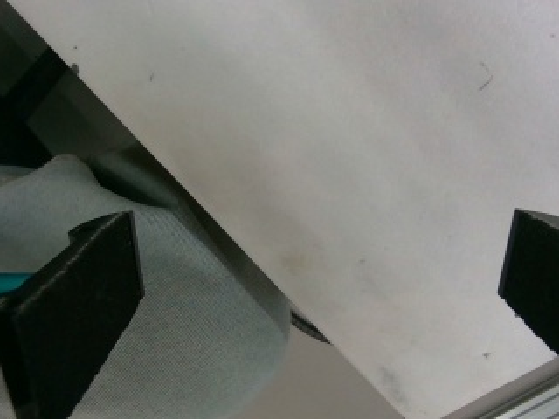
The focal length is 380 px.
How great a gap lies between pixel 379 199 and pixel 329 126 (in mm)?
32

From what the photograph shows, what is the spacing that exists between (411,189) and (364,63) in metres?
0.046

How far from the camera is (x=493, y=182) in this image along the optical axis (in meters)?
0.132

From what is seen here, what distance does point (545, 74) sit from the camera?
4.79 inches

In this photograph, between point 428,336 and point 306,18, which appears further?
point 428,336

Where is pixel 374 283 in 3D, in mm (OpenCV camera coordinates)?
(36, 28, 144)

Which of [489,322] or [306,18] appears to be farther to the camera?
[489,322]

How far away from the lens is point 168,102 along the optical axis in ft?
0.426

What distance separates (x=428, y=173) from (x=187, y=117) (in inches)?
3.38

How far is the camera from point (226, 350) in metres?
0.157

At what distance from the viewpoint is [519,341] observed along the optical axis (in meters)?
0.147

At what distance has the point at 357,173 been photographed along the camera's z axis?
5.25 inches

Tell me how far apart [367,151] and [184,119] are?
64 millimetres

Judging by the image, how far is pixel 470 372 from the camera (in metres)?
0.151

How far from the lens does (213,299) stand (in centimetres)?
15.6

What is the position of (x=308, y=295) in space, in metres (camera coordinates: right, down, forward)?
(0.011, 0.033, 0.147)

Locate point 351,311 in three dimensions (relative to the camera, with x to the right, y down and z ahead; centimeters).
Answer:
(2.8, 4.0, 14.7)

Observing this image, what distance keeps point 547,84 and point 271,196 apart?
3.85 inches

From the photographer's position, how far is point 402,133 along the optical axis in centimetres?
12.9
